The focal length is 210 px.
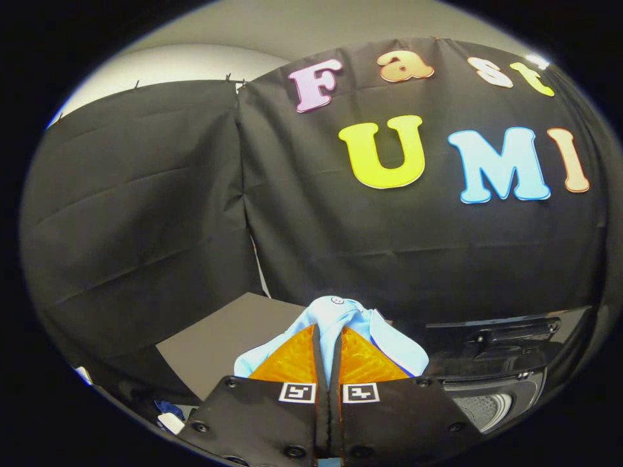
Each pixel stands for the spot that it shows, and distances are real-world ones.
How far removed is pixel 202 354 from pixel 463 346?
452 mm

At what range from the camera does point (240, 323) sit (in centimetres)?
38.0

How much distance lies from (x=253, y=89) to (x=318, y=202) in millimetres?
824

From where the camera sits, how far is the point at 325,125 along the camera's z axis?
2.561 feet

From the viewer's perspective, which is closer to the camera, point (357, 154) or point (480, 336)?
point (480, 336)

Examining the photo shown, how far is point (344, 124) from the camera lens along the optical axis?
2.462ft

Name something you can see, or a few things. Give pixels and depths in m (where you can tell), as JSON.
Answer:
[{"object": "dark washing machine", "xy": [498, 373]}, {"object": "dark grey tabletop", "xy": [215, 347], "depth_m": 0.308}, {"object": "light blue shirt", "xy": [335, 318]}, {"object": "grey perforated drum", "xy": [485, 410]}]

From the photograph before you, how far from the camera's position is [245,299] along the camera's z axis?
0.479 m

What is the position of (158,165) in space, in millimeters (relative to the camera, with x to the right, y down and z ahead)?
(-622, -317, 648)

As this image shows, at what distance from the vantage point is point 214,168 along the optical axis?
839 millimetres

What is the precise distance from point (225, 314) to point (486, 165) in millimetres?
920

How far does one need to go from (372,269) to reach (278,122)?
85.8 centimetres

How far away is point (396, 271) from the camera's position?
78.8 centimetres

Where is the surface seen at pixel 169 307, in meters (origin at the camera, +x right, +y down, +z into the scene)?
(-0.569, 0.318, 0.652)

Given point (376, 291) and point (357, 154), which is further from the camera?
point (376, 291)

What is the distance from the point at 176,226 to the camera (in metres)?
0.712

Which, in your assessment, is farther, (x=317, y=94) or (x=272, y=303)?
(x=317, y=94)

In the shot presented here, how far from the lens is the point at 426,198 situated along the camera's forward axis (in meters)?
0.669
